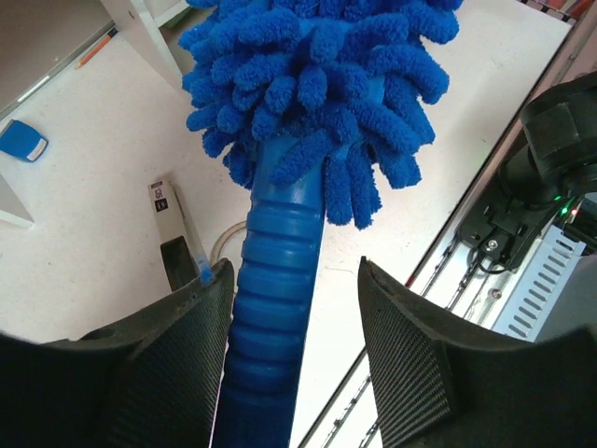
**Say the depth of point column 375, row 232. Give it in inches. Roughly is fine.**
Roughly 16 inches.

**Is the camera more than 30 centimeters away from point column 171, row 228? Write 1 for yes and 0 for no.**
1

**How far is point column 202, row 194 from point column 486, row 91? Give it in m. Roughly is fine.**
Around 0.37 meters, point to point.

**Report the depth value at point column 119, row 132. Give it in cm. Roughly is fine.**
I'd say 46 centimeters.

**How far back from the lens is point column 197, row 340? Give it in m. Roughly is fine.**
The depth is 0.10 meters.

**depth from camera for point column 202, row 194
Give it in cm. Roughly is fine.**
Point column 202, row 194 sits about 43 centimeters away.

